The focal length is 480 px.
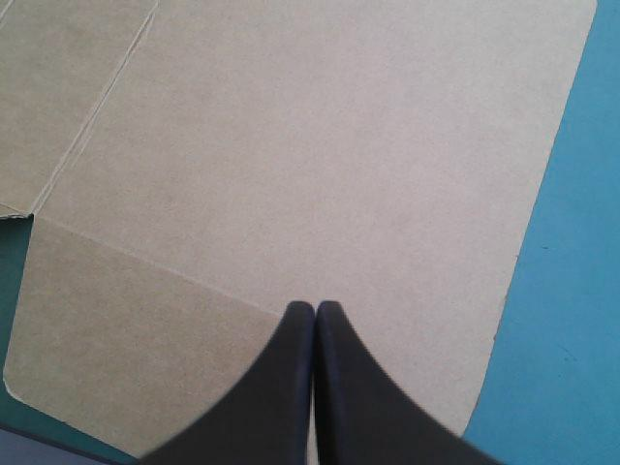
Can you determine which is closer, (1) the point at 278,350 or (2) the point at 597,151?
(1) the point at 278,350

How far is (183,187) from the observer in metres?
0.296

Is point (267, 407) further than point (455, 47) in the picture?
No

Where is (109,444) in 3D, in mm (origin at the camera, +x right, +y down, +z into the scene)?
(-105, 124, 255)

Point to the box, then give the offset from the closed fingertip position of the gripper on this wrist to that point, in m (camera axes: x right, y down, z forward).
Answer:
(320,145), offset (0.006, -0.073, 0.182)

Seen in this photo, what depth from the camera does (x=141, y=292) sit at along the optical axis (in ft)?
0.912

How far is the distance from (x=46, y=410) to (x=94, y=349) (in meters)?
0.038

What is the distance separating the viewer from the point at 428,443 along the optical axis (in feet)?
0.212

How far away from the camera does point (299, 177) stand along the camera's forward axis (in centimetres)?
29.8

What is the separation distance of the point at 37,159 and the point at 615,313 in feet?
1.175

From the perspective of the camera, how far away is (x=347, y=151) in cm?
30.3

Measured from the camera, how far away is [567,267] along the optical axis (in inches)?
11.22

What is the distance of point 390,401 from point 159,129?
10.52 inches

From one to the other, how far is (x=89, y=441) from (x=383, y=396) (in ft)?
0.781

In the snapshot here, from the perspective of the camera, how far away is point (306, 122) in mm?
308

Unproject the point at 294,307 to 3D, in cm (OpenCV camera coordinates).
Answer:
(-0.4, 2.3, 11.5)

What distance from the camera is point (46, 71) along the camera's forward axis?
1.040 feet

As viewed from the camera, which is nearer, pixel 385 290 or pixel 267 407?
pixel 267 407
